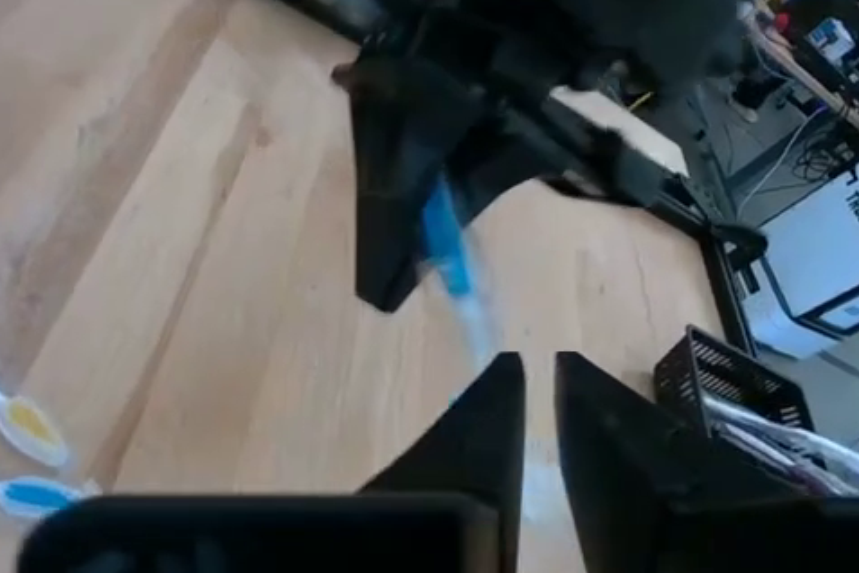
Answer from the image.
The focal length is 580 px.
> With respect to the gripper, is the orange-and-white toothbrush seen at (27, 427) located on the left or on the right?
left
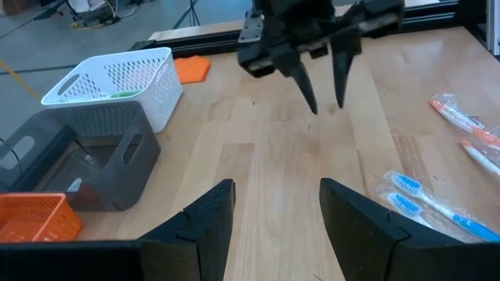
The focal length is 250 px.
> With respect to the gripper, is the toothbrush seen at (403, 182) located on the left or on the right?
right
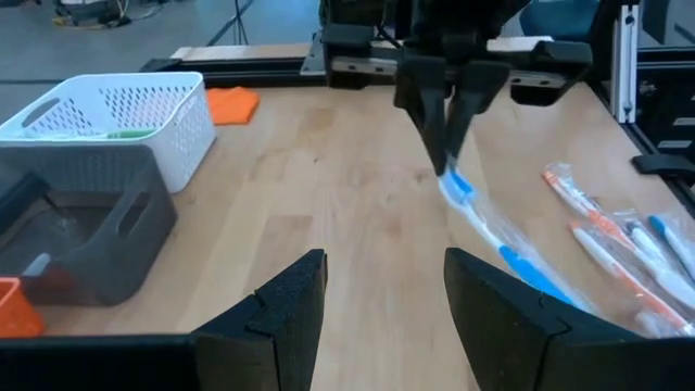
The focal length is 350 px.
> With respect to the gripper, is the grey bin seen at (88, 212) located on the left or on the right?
left
